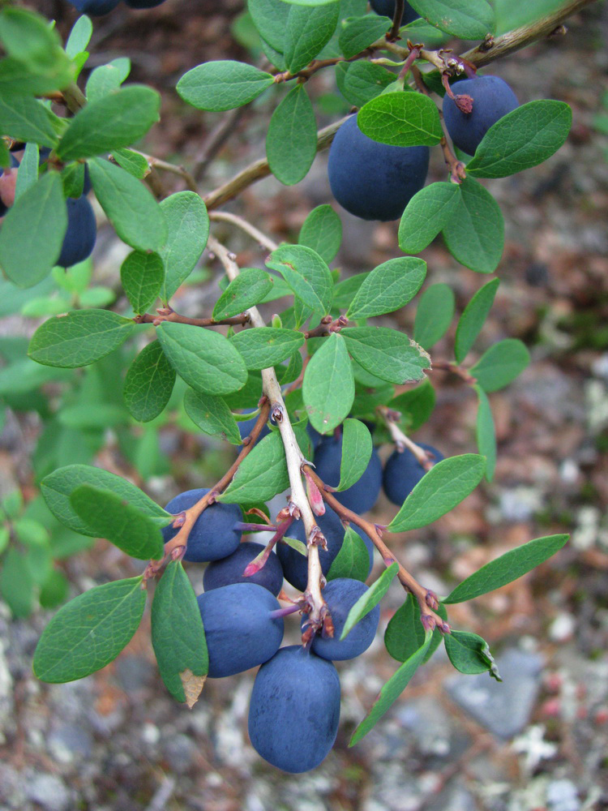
closer one (point (531, 314), the dark green mature leaf @ (183, 643)):
the dark green mature leaf @ (183, 643)
the pale branch @ (291, 453) z distance from camera:
126 mm
straight-line distance the pale branch @ (291, 453) to point (558, 299):
327 mm
